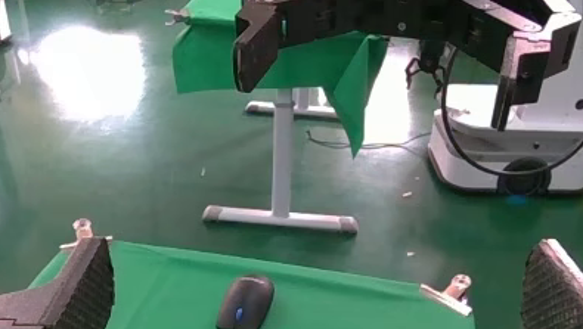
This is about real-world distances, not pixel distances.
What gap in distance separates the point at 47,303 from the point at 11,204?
90.92 inches

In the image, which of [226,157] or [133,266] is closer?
[133,266]

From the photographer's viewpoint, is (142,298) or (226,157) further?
(226,157)

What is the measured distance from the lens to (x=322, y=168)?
2548mm

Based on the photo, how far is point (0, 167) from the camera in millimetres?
2450

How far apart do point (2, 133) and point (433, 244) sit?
182.0 centimetres

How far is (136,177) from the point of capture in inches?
95.90

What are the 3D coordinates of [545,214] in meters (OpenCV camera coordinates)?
(0.915, 0.184, 2.325)

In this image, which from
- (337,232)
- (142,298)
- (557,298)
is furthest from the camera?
(337,232)

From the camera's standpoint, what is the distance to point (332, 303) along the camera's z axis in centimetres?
88.5

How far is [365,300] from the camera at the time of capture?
898mm

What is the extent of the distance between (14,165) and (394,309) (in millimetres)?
1995

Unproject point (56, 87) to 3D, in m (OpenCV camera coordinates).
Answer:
(-1.137, -0.368, 3.130)

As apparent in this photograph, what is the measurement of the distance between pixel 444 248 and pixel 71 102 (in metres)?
1.84

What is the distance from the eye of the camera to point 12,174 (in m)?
2.40

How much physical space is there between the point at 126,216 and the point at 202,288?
138.9 cm

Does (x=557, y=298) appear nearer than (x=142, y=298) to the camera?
Yes

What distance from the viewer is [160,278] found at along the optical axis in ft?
2.98

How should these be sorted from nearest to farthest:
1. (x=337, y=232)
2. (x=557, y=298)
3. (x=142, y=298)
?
(x=557, y=298) < (x=142, y=298) < (x=337, y=232)

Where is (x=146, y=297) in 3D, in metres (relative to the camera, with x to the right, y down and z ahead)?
(-0.200, 0.184, 0.870)

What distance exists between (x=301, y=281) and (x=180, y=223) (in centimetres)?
132.6

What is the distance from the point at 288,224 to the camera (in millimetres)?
2160

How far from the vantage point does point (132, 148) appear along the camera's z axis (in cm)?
263.5
